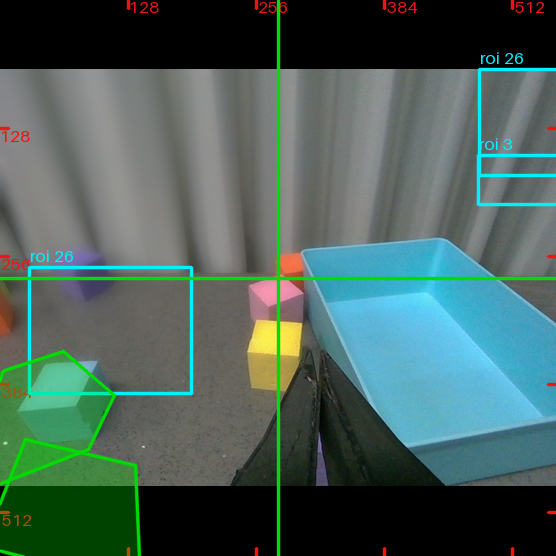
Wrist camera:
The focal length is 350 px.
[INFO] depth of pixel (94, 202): 600mm
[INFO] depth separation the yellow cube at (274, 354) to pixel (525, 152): 183mm
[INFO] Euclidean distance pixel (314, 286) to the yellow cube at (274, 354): 103mm
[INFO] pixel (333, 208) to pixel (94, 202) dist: 426mm
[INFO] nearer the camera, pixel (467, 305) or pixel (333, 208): Pixel (467, 305)
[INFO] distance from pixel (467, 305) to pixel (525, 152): 287mm
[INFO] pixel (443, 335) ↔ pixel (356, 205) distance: 258mm
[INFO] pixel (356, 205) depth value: 606mm
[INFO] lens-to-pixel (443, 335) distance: 491mm
